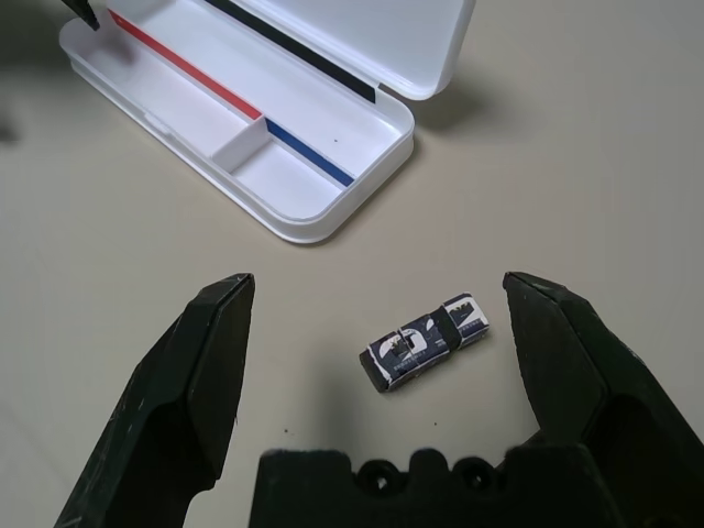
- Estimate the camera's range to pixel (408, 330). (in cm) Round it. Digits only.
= 16
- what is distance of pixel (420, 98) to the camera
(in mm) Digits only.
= 197
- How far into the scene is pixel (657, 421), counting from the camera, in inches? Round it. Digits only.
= 3
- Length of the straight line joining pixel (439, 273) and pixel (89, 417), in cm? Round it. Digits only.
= 15
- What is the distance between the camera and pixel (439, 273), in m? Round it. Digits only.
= 0.18
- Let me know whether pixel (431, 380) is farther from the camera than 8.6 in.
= No
